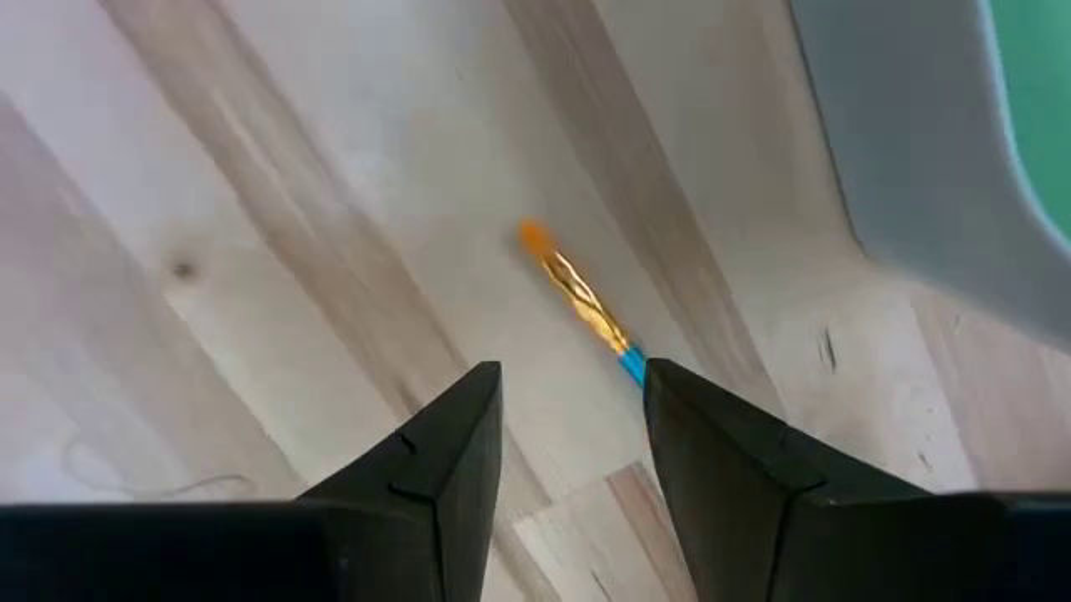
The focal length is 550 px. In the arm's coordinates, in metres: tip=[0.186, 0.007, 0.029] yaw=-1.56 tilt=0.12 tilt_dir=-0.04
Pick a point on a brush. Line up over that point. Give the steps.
Brush: pixel (581, 301)
Where the gripper would land: (570, 330)
Offset right in the picture ≈ 0.003 m
Offset up in the picture ≈ 0.009 m
Picture right, in the arm's axes = (cos(yaw), sin(yaw)) = (cos(-1.56), sin(-1.56)) = (0.011, -1.000)
Picture up, in the arm's axes = (-sin(yaw), cos(yaw)) = (1.000, 0.011)
Move = offset right × picture right + offset up × picture up = 0.003 × (0.011, -1.000) + 0.009 × (1.000, 0.011) = (0.009, -0.003) m
Target = tip + move = (0.186, 0.007) + (0.009, -0.003) = (0.195, 0.004) m
Distance to move = √(0.009² + (-0.003)²) = 0.009 m
Already lined up (within 0.02 m)? 0.009 < 0.02, so yes
